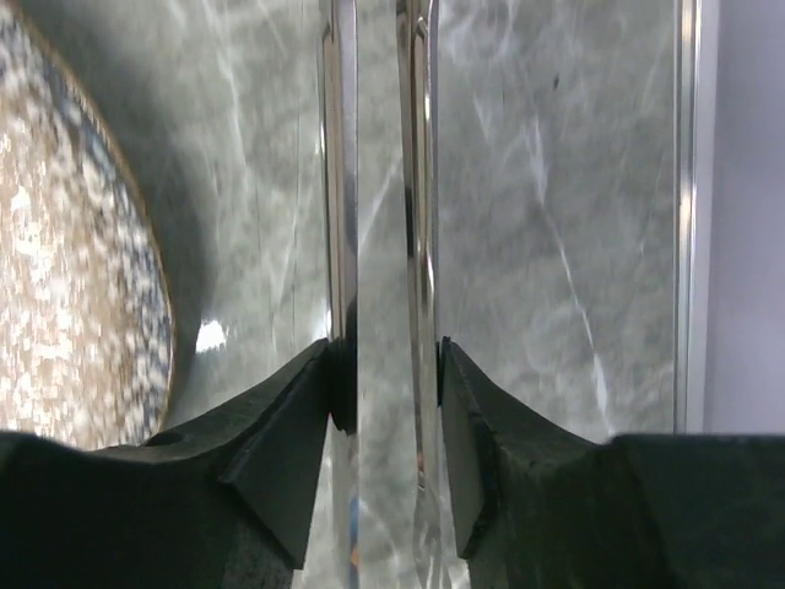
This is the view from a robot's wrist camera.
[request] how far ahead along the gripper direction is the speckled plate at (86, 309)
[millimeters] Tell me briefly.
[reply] Roughly 19 millimeters ahead of the tips.
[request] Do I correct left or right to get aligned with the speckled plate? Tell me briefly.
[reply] Going by the photo, left.
